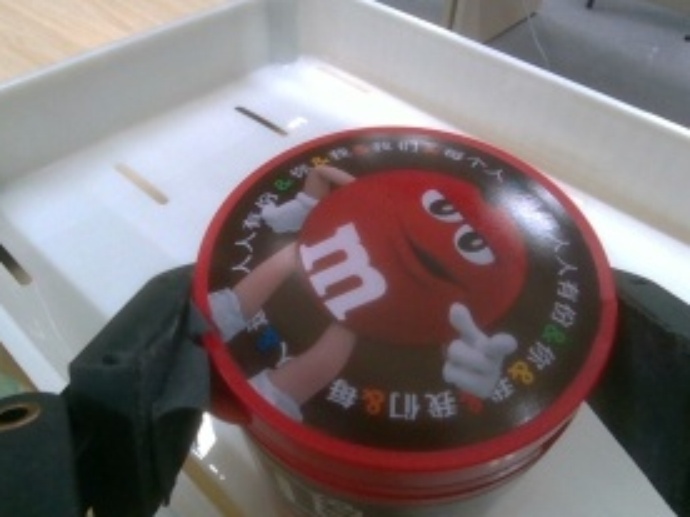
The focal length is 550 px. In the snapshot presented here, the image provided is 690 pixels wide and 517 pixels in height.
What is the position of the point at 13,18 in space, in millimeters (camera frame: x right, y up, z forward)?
(-244, 177, 395)

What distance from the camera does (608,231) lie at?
0.210m

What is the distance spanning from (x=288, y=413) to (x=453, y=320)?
0.027 meters

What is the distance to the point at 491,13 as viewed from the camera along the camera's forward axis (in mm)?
1565

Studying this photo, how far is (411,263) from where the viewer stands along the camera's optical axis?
0.280 feet

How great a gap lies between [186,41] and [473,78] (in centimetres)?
12.9

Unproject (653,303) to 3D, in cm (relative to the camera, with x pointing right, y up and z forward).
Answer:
(4.7, -0.7, 8.2)

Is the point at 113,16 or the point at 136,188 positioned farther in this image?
the point at 113,16

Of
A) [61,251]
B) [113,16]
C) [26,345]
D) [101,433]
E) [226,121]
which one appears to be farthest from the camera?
[113,16]

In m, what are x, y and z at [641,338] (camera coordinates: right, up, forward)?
(0.044, -0.012, 0.080)

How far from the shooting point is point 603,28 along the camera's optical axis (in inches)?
69.36

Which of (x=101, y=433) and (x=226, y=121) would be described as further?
(x=226, y=121)

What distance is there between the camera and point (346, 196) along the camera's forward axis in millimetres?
95

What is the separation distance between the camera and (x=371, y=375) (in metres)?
0.074

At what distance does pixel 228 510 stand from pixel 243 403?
87mm

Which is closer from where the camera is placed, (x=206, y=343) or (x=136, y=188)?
(x=206, y=343)

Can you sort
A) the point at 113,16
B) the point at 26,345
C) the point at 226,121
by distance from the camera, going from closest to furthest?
the point at 26,345
the point at 226,121
the point at 113,16

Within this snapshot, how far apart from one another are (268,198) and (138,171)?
151 mm

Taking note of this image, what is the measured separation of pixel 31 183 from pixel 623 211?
0.778 feet

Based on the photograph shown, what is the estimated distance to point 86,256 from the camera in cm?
19.4

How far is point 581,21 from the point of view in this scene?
5.850 ft

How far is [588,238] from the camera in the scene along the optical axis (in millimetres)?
89

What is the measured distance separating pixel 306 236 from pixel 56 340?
0.123 m
